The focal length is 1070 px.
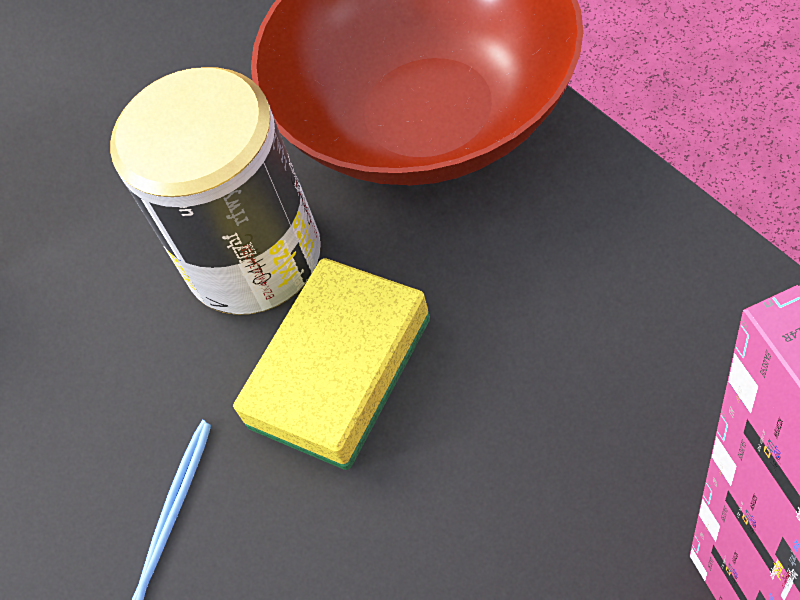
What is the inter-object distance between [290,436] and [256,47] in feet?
0.703

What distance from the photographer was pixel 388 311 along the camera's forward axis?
510 millimetres

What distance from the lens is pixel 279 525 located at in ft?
1.608

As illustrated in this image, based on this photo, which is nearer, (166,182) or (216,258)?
(166,182)

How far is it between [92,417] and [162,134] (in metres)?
0.152

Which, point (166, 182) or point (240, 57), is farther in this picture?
point (240, 57)

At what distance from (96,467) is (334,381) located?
12.7 cm

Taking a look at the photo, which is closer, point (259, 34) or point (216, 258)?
point (216, 258)

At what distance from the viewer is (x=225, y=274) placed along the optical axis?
0.516m

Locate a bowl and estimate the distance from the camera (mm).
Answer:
(414, 80), 612 mm

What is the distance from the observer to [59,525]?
50.8 cm

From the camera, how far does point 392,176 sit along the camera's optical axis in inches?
20.45

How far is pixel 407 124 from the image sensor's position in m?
0.596

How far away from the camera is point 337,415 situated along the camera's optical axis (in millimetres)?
486

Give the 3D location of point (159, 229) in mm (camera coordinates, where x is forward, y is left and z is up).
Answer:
(497, 111, 33)

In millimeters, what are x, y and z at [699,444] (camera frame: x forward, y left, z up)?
(478, -133, -64)

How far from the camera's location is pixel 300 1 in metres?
0.598

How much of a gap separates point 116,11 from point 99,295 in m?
0.217
